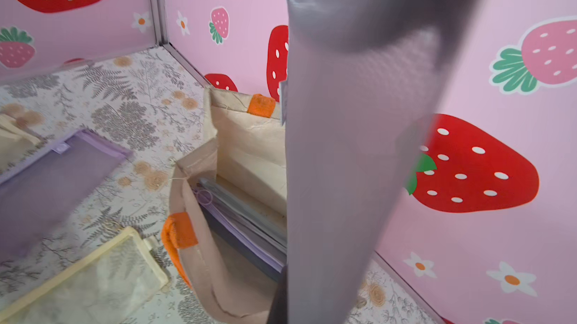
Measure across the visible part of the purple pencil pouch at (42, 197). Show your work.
True span ≈ 12.3 cm
Edges: (20, 163), (59, 222)
Apparent span = √((59 − 20)² + (222 − 163)²) = 71 px
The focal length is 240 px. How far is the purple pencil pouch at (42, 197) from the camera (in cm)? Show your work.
Distance = focal length × true span / apparent span = 240 × 12.3 / 71 = 41.6 cm
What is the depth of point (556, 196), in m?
0.308
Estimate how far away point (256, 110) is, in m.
0.378
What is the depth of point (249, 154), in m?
0.465
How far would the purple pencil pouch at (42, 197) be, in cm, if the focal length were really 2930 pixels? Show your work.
Distance = focal length × true span / apparent span = 2930 × 12.3 / 71 = 507.6 cm
